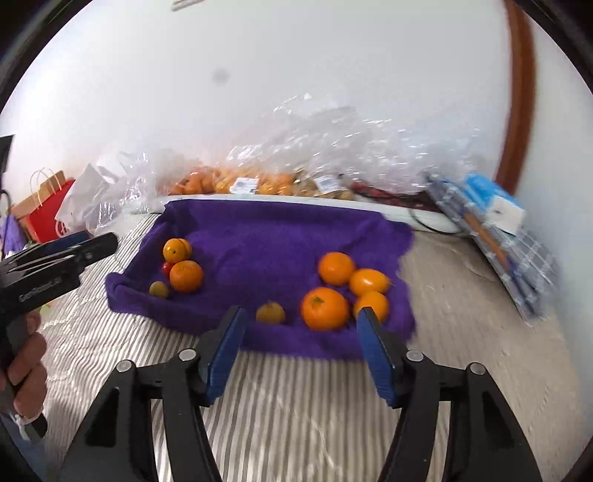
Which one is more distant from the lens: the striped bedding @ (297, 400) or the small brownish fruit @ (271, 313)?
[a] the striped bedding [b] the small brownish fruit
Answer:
b
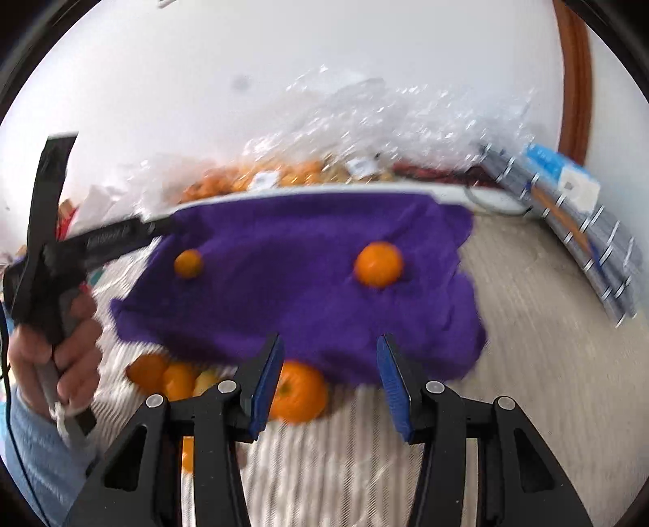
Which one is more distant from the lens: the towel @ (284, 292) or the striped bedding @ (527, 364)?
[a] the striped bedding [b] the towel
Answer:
b
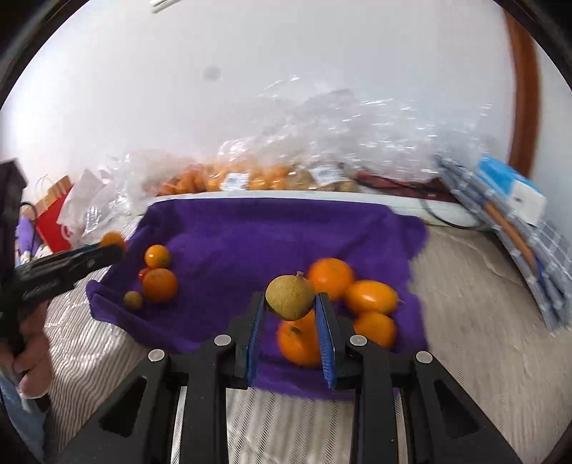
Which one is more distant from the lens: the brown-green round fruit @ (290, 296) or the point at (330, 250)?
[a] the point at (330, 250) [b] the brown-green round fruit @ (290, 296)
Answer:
a
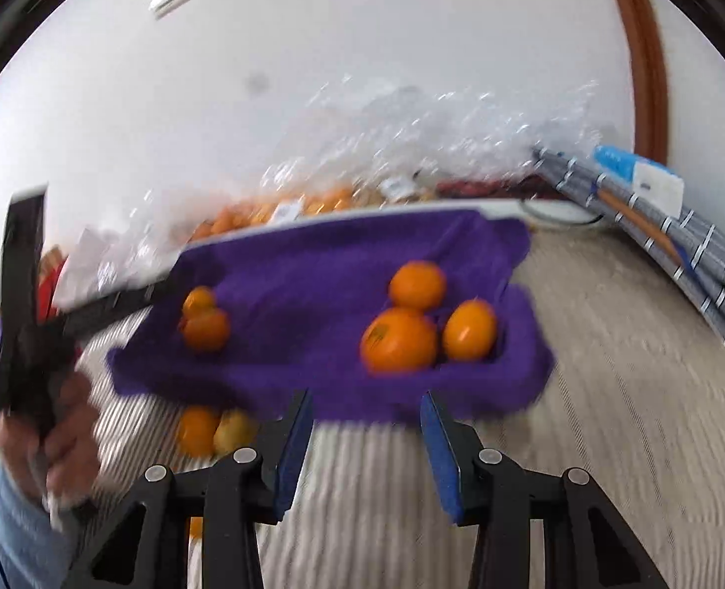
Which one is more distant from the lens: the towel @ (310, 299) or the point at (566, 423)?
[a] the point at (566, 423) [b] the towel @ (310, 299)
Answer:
b
